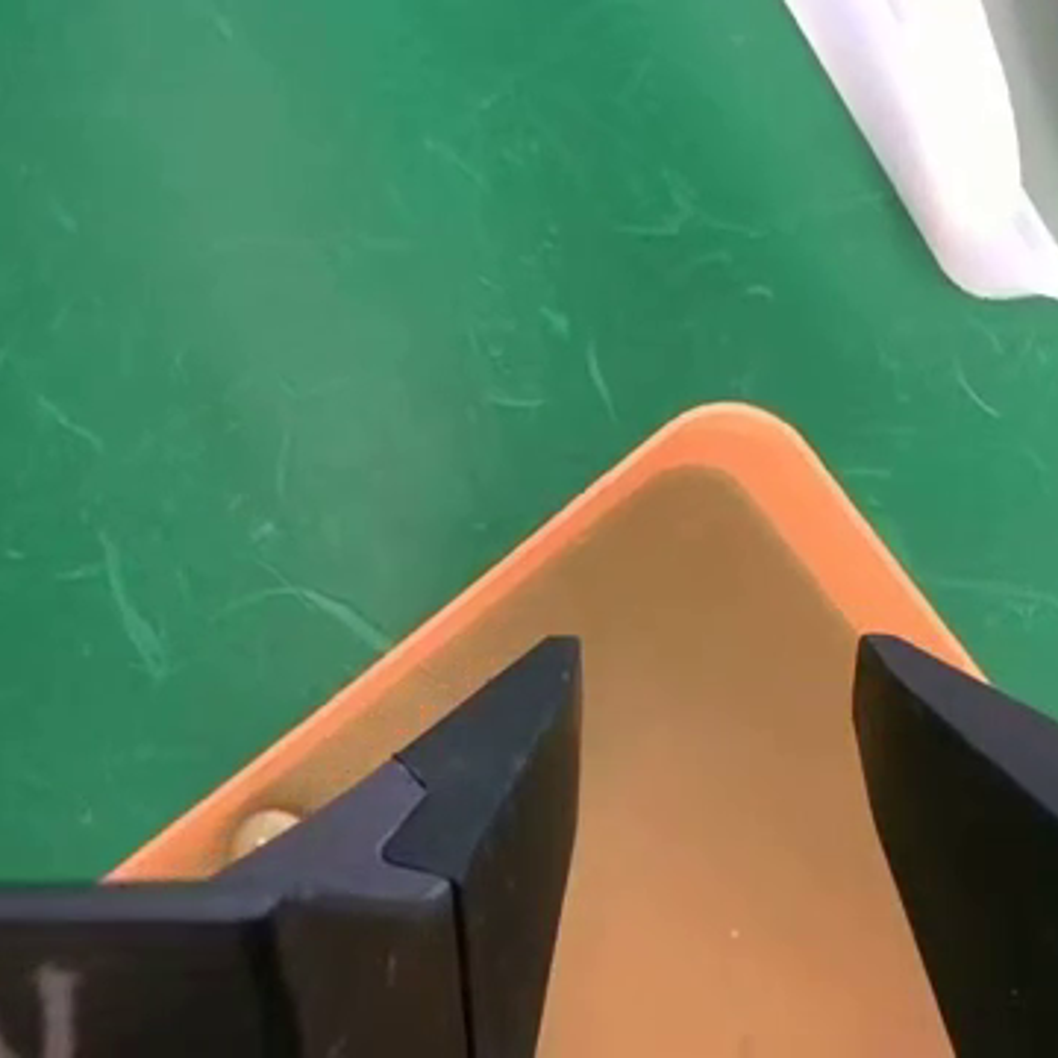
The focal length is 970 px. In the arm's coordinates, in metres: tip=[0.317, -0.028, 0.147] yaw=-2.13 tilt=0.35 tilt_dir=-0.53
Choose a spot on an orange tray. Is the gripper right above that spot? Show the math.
Orange tray: at (727, 636)
Spot straight below the gripper: (699, 598)
Offset right in the image ≈ 0.008 m
Offset up in the image ≈ -0.010 m
Image right, in the arm's axes = (cos(yaw), sin(yaw)) = (cos(-2.13), sin(-2.13)) = (-0.531, -0.848)
Image up, in the arm's axes = (-sin(yaw), cos(yaw)) = (0.848, -0.531)
Move = offset right · image right + offset up · image up = 0.008 · (-0.531, -0.848) + (-0.010) · (0.848, -0.531) = (-0.013, -0.001) m
Target = tip + move = (0.317, -0.028) + (-0.013, -0.001) = (0.304, -0.029) m
Length of the move = √((-0.013)² + (-0.001)²) = 0.013 m
Lined up (within 0.02 m)? 0.013 < 0.02, so yes
